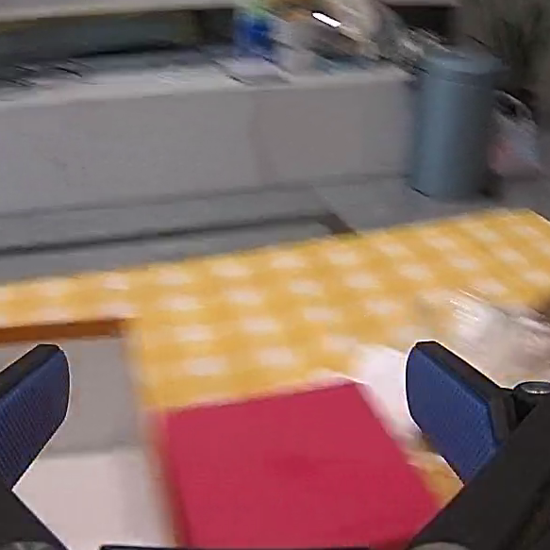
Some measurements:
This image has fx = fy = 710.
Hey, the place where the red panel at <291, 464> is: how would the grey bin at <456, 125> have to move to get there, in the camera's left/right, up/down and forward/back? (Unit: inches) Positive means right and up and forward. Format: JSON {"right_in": -23, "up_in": -12, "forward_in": -60}
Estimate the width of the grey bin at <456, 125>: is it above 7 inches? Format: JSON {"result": true}
